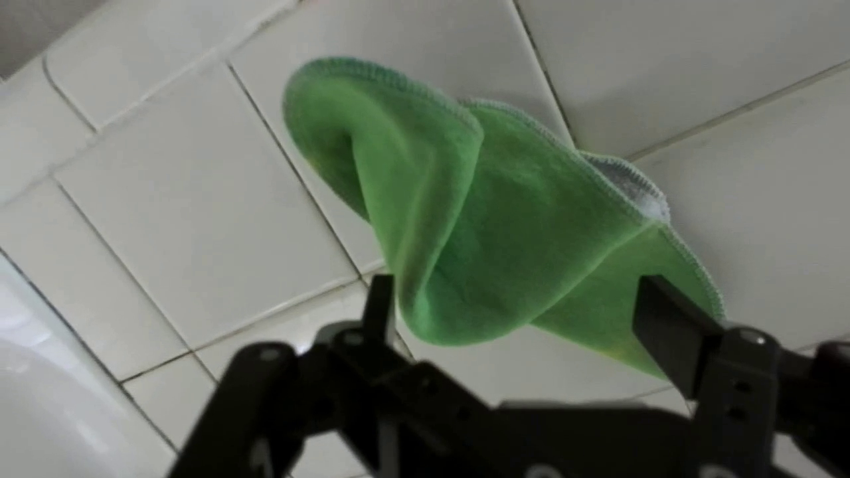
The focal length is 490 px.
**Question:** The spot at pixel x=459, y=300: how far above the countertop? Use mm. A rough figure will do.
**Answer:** 45 mm

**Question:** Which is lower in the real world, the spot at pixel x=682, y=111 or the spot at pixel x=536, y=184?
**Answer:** The spot at pixel x=682, y=111

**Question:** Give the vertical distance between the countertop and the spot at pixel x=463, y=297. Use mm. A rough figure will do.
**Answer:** 44 mm

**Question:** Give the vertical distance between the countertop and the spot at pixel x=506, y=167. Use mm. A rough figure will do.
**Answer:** 28 mm

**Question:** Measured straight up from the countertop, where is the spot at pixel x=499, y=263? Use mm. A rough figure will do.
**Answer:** 38 mm

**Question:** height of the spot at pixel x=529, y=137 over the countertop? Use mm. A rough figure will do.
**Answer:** 22 mm

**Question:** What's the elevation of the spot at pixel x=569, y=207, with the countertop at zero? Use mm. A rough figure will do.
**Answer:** 37 mm

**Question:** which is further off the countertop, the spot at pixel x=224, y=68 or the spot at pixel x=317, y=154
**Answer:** The spot at pixel x=317, y=154

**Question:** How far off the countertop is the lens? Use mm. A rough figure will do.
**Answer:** 198 mm

